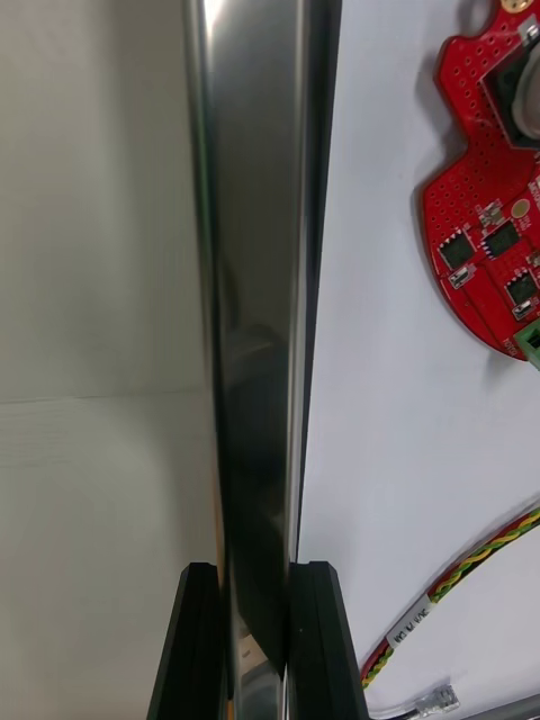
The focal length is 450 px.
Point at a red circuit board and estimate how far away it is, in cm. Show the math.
Location: (483, 248)
Edge pixels: (479, 33), (479, 339)
Apparent span = 339 - 33 = 306 px
Real span ≈ 6.6 cm
Distance from the camera = focal length · real span / apparent span = 450 · 6.6 / 306 = 9.7 cm
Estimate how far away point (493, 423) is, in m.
0.132
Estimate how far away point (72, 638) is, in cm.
14.2
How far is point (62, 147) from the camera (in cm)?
7.8
